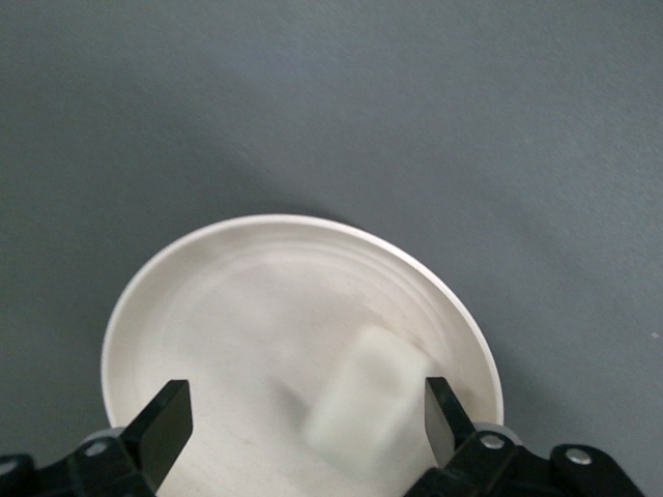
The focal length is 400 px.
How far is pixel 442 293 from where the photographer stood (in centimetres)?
17.9

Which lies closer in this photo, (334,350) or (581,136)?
(581,136)

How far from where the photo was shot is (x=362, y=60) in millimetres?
175

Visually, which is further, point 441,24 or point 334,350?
point 334,350

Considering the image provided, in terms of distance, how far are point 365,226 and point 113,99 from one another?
137 mm

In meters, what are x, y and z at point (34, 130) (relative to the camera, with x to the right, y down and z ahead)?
(-0.154, -0.063, 0.204)

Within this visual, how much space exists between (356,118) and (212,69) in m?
0.07

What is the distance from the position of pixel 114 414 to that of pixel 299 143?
168 mm

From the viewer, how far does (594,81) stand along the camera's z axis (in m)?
0.17

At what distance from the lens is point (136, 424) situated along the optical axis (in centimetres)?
11.9

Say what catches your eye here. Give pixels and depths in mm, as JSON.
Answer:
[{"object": "plate", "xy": [207, 301], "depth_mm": 207}, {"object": "bun", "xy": [363, 402], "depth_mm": 216}]

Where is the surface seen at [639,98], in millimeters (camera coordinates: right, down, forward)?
(126, -64, 165)

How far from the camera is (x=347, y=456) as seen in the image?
225mm

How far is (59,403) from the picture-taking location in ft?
0.82

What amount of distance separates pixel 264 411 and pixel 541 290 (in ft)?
0.52

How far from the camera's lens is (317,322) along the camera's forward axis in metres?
0.21

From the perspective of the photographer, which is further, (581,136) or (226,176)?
(226,176)

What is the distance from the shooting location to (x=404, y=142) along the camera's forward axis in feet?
0.60
